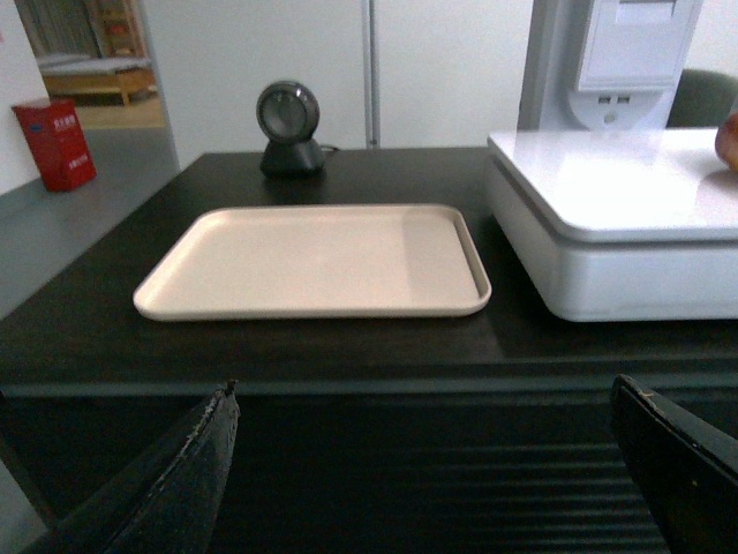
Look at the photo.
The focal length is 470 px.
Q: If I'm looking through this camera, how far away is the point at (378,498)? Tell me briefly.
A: 377 millimeters from the camera.
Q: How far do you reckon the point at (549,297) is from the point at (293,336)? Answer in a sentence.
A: I'd say 199 millimeters.
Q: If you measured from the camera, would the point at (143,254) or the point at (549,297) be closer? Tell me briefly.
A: Closer: the point at (549,297)
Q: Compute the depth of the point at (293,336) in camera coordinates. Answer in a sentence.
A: That's 364 millimeters.
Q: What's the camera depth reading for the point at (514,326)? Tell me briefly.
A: Depth: 365 millimeters.
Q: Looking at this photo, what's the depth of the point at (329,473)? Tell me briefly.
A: Approximately 364 millimeters.
